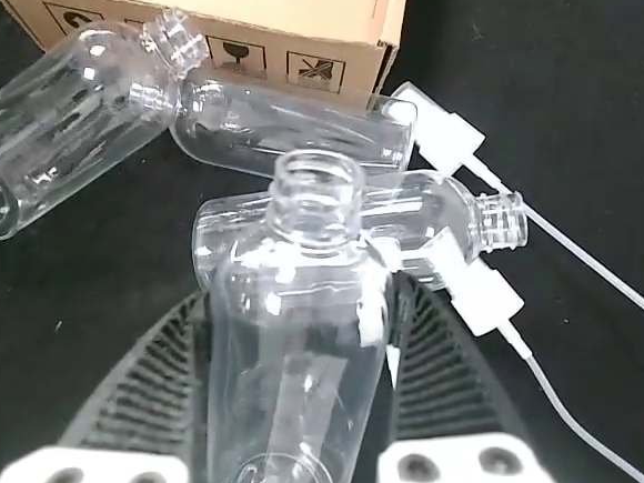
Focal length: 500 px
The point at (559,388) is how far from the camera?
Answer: 202 mm
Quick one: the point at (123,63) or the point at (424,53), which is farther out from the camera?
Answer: the point at (424,53)
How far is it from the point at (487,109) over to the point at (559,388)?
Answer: 122 mm
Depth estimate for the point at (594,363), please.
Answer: 205 mm
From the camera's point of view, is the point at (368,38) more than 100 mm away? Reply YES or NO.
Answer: YES
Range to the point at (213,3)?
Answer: 234 mm
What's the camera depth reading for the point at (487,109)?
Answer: 229 mm
